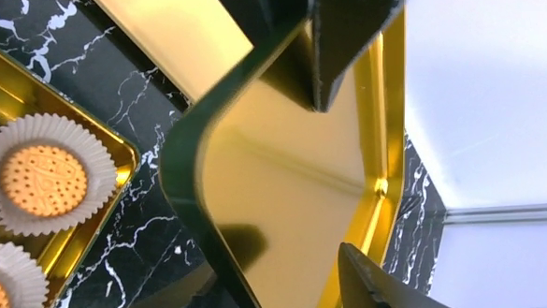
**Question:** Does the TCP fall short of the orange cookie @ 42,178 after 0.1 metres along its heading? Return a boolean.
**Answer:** False

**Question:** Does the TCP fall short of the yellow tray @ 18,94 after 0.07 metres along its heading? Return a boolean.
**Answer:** True

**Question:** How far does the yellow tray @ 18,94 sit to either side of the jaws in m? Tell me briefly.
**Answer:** Close to 0.169 metres to the left.

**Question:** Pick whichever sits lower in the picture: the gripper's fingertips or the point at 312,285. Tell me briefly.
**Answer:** The point at 312,285 is lower in the picture.

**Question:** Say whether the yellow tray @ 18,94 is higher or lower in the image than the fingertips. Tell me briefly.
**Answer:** The yellow tray @ 18,94 is higher in the image.

